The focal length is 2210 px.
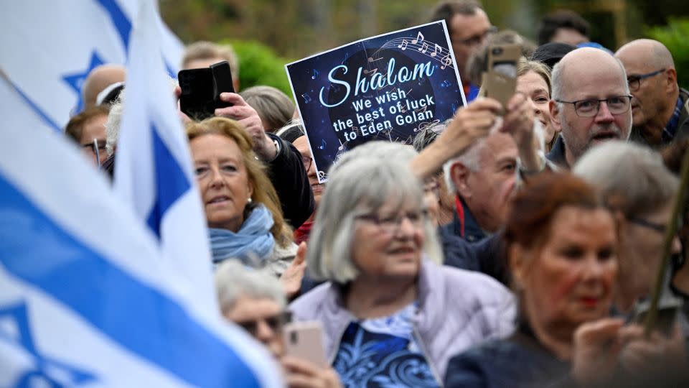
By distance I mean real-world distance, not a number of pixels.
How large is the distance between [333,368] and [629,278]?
3.21 feet

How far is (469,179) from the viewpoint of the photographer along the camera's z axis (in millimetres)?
8523

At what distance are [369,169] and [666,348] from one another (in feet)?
4.77

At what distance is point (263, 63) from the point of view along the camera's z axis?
24.5m

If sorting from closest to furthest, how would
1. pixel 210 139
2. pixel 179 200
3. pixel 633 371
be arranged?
pixel 633 371
pixel 179 200
pixel 210 139

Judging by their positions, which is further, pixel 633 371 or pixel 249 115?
pixel 249 115

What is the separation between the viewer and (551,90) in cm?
1074

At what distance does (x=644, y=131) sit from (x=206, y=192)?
10.8 feet

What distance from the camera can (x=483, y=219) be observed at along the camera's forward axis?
8.52m

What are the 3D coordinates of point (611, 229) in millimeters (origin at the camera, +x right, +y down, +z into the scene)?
(768, 102, 6368)

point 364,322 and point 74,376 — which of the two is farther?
point 364,322

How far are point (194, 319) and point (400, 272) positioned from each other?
4.14 feet

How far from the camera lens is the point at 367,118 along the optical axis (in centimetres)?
1008

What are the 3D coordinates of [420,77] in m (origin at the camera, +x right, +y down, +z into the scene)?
(0.35, -0.53, 10.11)

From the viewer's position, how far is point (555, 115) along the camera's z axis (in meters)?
10.5

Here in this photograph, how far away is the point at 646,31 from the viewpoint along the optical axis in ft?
87.8

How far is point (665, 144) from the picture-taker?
11.1m

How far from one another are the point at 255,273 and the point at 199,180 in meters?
2.27

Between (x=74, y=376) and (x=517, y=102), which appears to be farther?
(x=517, y=102)

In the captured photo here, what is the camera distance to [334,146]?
33.2ft

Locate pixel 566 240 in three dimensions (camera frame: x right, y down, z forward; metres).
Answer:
(0.63, 0.13, 6.28)

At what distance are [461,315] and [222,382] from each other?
149 centimetres

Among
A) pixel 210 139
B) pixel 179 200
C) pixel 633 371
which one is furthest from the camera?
pixel 210 139
